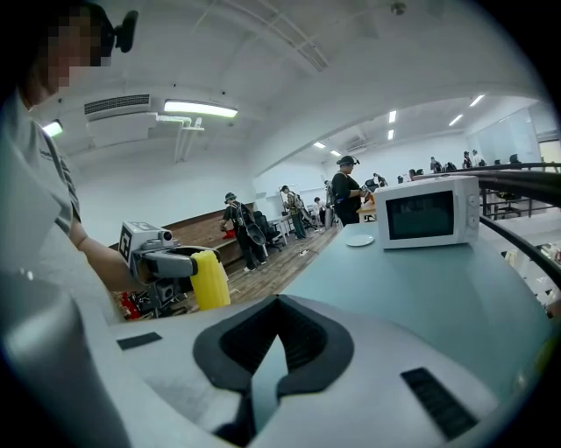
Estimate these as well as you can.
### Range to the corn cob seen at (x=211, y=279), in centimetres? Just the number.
17.1

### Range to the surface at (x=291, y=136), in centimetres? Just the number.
250.6

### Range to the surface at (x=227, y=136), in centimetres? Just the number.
280.8

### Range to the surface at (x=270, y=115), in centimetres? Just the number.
253.9

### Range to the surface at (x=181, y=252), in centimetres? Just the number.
21.2

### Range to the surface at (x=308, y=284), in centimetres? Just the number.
47.5

